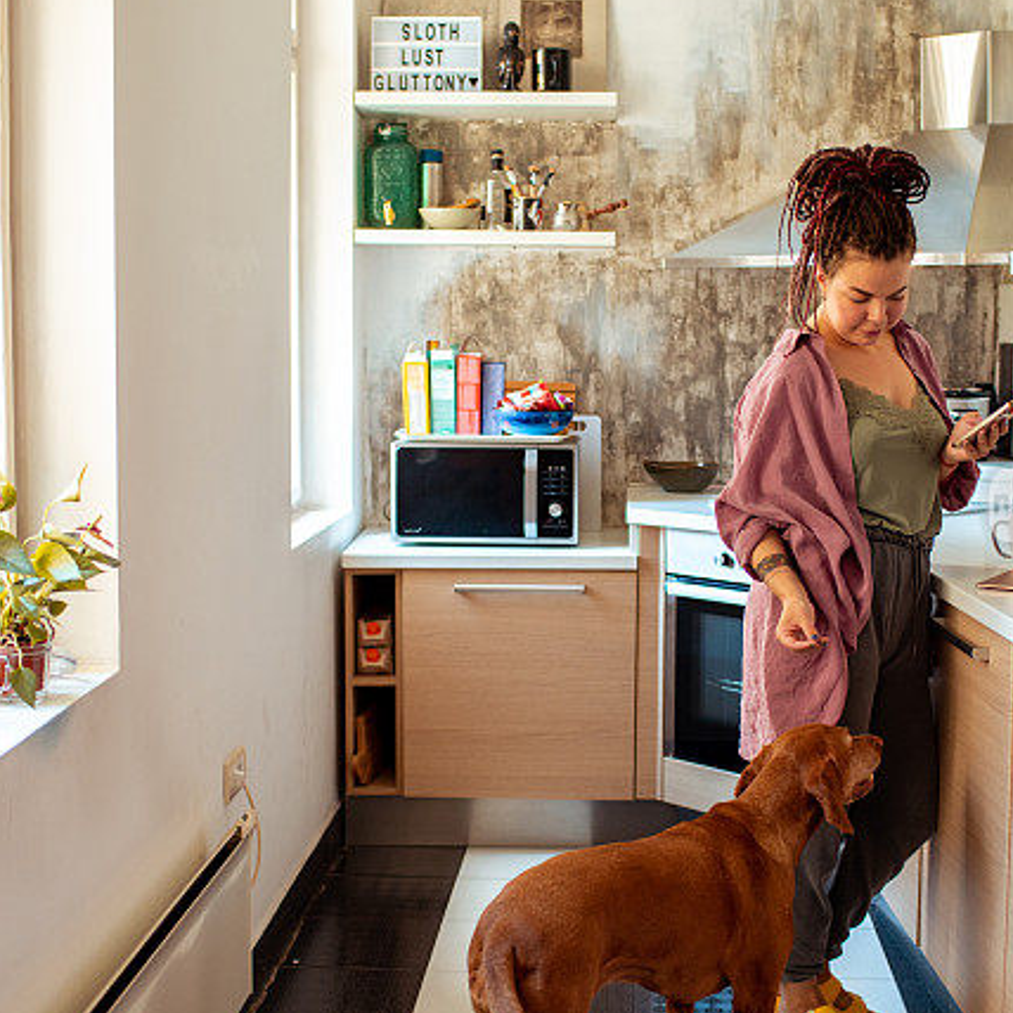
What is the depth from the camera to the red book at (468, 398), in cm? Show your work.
Edges: (468, 351), (468, 435)
Actual size across the line of sight ~ 21.3 cm
Apparent size = 435 - 351 = 84 px
Focal length ~ 1610 px
Depth = focal length * actual size / apparent size = 1610 * 21.3 / 84 = 408.2 cm
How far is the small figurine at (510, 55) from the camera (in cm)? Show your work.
Edges: (510, 20), (510, 91)
Actual size across the line of sight ~ 18.0 cm
Apparent size = 91 - 20 = 71 px
Depth = focal length * actual size / apparent size = 1610 * 18.0 / 71 = 408.2 cm
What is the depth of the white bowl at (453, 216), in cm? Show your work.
Edges: (420, 217), (481, 217)
Actual size across the line of sight ~ 15.2 cm
Apparent size = 481 - 420 = 61 px
Depth = focal length * actual size / apparent size = 1610 * 15.2 / 61 = 401.2 cm
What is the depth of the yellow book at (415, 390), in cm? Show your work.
Edges: (414, 346), (415, 435)
Actual size across the line of sight ~ 22.9 cm
Apparent size = sqrt((415 - 414)**2 + (435 - 346)**2) = 89 px
Depth = focal length * actual size / apparent size = 1610 * 22.9 / 89 = 414.3 cm
